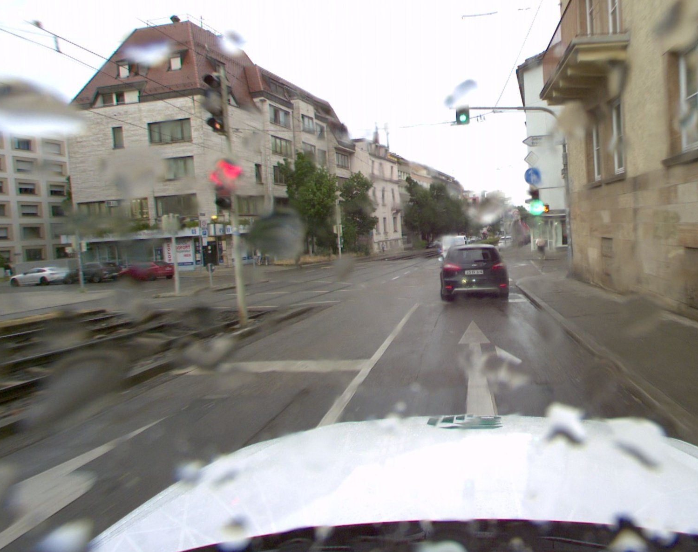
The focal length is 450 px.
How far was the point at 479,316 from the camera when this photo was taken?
8.84 metres

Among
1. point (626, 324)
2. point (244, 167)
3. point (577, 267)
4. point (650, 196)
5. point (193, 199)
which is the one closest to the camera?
point (626, 324)

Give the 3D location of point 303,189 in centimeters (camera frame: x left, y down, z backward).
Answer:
(381, -826, -4529)

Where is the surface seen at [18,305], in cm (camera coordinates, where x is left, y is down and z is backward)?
(1353, 108, -2351)

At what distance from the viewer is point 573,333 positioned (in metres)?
6.33

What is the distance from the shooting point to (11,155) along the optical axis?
66.4 m

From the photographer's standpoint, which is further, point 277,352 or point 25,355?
point 25,355

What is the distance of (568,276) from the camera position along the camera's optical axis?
14.2 metres

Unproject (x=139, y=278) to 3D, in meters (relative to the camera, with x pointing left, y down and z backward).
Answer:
(14.66, -0.02, -38.25)

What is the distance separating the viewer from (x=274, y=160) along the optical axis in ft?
162

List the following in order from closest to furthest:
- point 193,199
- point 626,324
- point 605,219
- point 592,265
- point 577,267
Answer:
point 626,324 → point 605,219 → point 592,265 → point 577,267 → point 193,199

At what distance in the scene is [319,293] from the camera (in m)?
17.0

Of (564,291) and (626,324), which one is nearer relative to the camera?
(626,324)

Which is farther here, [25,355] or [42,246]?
[42,246]

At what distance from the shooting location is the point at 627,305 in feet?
25.5

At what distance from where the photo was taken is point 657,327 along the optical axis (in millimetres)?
5797

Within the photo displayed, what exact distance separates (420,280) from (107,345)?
11672 millimetres

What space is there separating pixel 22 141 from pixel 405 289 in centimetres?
6929

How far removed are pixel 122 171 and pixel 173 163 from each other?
21.3ft

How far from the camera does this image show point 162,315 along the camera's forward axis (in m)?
14.1

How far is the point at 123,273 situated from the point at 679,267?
128 ft

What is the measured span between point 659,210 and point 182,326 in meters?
11.0

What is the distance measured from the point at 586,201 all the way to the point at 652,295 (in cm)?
486
